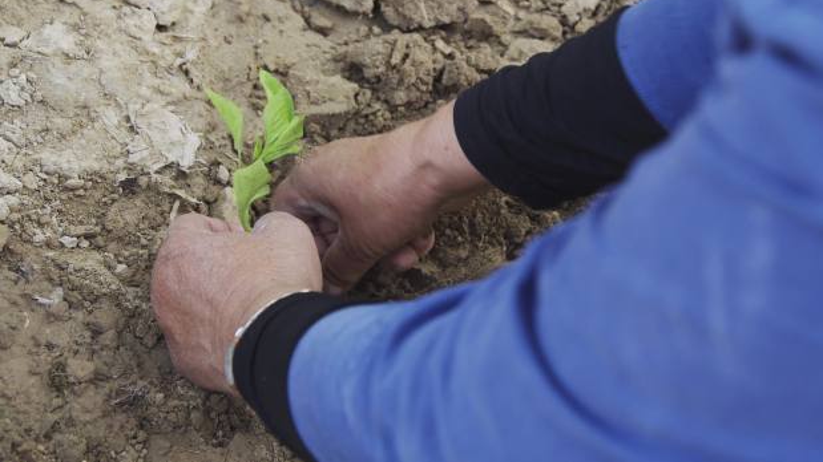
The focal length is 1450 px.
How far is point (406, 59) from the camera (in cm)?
116.0
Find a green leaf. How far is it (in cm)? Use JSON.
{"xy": [275, 108], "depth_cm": 107.7}
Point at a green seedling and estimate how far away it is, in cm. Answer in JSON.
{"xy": [263, 145], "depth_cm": 111.1}
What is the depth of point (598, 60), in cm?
95.7
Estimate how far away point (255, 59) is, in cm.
115.3
